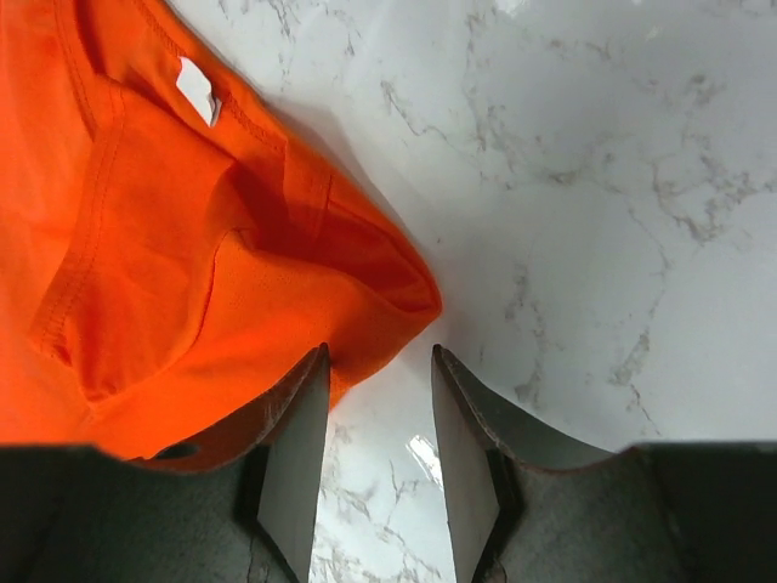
If the camera pans left, will the tag at <192, 84> drift toward the middle of the frame? -> yes
In which direction, right or left, would the tag at <192, 84> travel across the frame if it were brought toward the middle? -> right
